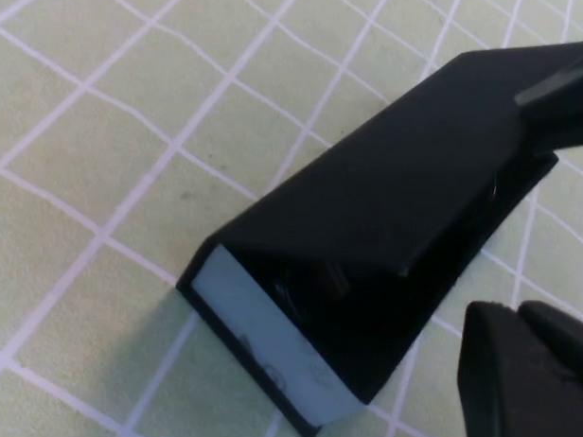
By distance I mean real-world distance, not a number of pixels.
pixel <122, 343> distance from pixel <492, 157>: 12 cm.
closer to viewer pixel <492, 157> vs pixel <265, 19>: Pixel <492, 157>.
pixel <93, 423> range from camera: 16 cm.
pixel <122, 343> depth: 17 cm.
more distant of pixel <97, 157> / pixel <575, 36>: Pixel <575, 36>.
